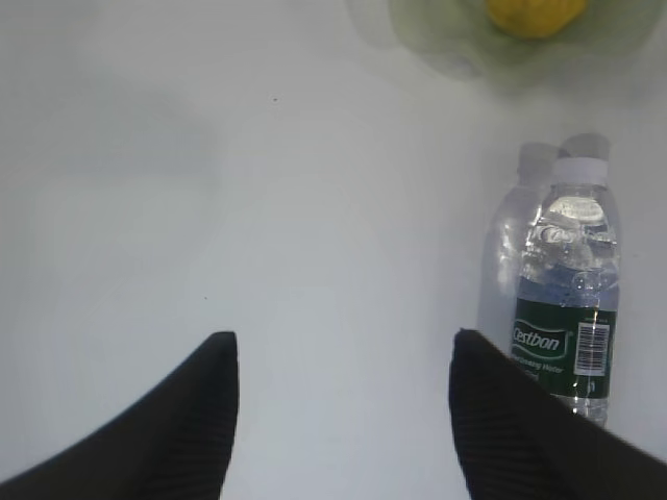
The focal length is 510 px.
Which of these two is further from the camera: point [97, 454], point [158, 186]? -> point [158, 186]
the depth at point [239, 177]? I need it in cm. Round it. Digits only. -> 40
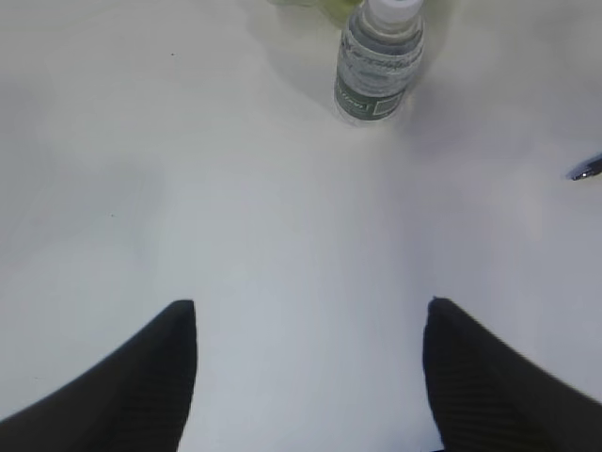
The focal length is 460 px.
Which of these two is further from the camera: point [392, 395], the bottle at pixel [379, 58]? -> point [392, 395]
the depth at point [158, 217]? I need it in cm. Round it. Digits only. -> 43
